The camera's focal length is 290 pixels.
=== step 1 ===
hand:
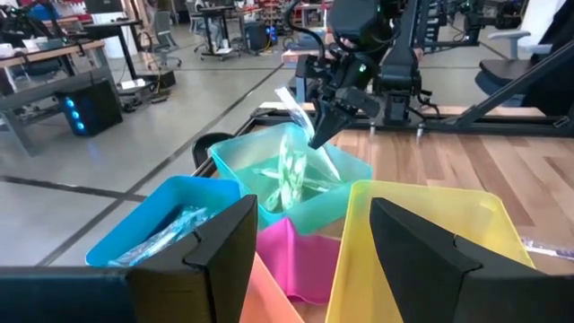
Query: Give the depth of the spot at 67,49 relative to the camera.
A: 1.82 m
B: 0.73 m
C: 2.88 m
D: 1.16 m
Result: C
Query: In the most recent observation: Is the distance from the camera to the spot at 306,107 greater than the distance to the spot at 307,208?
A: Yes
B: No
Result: A
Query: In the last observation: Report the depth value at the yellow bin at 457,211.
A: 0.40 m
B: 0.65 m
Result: A
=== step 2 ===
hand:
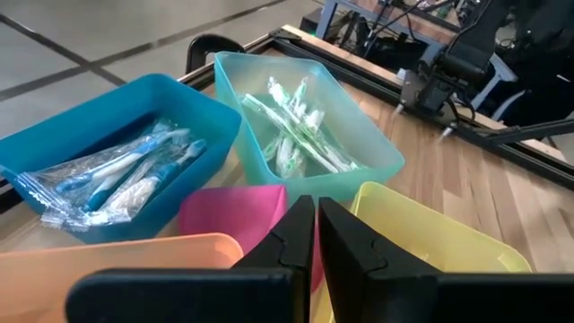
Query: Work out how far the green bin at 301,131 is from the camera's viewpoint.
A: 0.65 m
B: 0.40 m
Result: B
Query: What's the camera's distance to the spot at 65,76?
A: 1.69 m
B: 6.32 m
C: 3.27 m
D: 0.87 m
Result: A
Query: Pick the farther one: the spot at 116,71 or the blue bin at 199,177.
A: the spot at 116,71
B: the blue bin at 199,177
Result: A
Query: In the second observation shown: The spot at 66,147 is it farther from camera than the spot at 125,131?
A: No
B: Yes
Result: A
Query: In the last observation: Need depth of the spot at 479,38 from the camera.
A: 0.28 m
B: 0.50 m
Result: B
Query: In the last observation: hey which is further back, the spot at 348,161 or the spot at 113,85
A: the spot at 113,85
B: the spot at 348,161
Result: A
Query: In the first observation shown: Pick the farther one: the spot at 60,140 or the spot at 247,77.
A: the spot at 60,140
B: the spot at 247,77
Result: B
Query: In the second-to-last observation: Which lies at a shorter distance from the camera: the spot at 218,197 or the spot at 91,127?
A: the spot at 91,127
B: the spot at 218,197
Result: B
